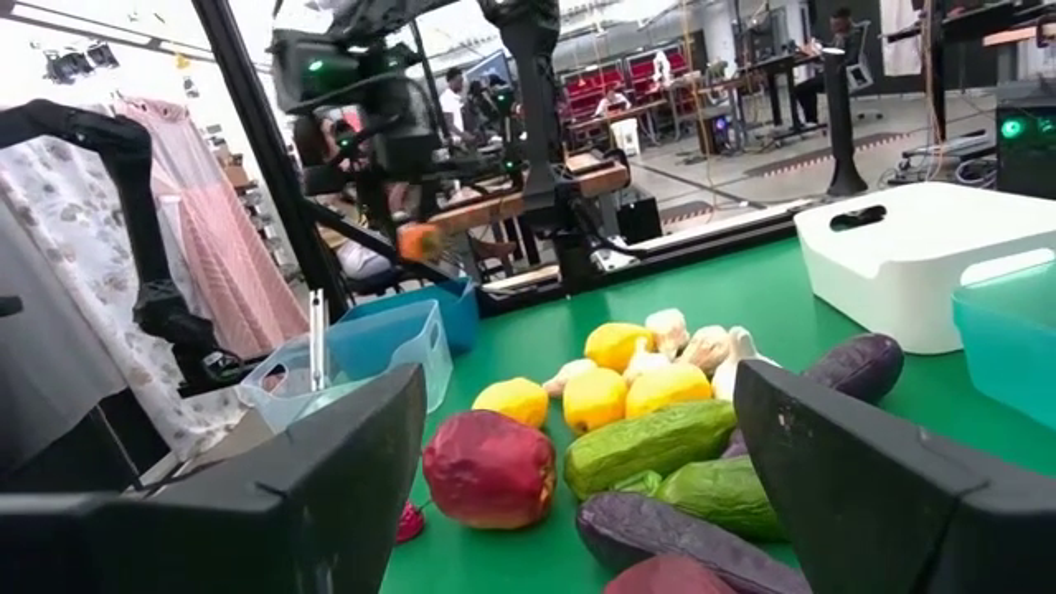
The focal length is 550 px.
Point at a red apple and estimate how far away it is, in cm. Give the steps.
Position in the image: (489, 454)
Edges: (488, 411), (488, 528)
Size in the image = 528 - 411 = 117 px
Physical size ~ 7.6 cm
Depth = focal length * physical size / size in the image = 550 * 7.6 / 117 = 35.7 cm
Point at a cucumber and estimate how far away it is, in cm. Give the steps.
Position in the image: (654, 443)
Edges: (641, 418), (657, 472)
Size in the image = sqrt((657 - 641)**2 + (472 - 418)**2) = 56 px
Physical size ~ 3.5 cm
Depth = focal length * physical size / size in the image = 550 * 3.5 / 56 = 34.4 cm
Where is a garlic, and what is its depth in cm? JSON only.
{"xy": [665, 322], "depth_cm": 51.8}
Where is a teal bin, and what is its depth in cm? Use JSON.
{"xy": [1013, 337], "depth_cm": 31.1}
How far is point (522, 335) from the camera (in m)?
0.71
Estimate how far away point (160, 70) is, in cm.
396.3
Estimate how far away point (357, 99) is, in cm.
52.2
